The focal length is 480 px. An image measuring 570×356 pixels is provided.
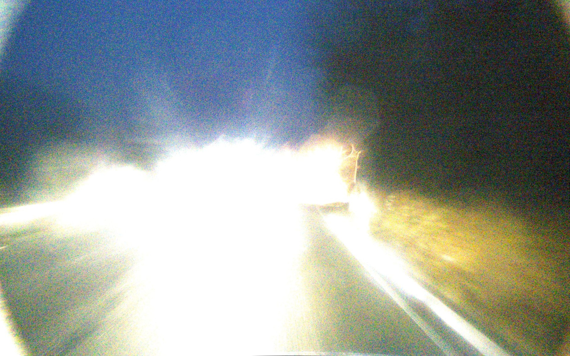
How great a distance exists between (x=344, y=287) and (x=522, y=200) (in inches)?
164

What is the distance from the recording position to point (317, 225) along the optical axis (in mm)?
15924

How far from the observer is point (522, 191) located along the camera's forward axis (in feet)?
32.0

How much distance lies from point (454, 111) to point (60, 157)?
12670 millimetres

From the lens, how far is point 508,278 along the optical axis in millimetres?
6299

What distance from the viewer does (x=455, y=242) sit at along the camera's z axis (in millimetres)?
8929

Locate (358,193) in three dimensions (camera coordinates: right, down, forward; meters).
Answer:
(1.99, 0.51, 13.91)

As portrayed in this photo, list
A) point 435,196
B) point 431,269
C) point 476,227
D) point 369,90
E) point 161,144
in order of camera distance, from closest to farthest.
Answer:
point 431,269 < point 476,227 < point 435,196 < point 161,144 < point 369,90

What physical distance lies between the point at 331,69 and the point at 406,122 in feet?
30.0

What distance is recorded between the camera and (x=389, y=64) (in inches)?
766

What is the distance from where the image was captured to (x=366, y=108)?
84.7ft

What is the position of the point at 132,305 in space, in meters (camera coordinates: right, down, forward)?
(-1.90, 1.50, 5.82)

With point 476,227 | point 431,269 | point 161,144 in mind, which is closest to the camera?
point 431,269

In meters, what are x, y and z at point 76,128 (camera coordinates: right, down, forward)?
(-7.27, -1.53, 16.36)

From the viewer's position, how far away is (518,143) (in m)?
11.9

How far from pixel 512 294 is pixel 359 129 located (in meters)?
21.5

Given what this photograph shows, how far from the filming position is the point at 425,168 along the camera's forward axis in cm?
1764

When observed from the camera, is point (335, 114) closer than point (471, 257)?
No

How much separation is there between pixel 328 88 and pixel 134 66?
18492 millimetres

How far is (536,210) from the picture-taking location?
26.7 ft

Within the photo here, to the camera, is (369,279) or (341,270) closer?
(369,279)

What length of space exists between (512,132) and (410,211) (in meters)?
3.30
